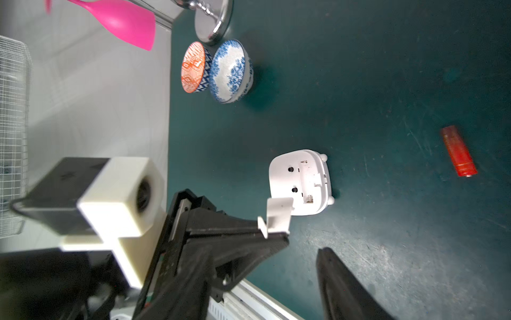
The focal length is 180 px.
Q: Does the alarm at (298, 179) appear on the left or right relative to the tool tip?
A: Right.
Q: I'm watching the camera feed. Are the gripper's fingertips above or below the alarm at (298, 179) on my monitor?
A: Below.
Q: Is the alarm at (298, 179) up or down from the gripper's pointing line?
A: Down.
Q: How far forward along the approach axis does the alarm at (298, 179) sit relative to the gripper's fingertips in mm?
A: 166 millimetres.
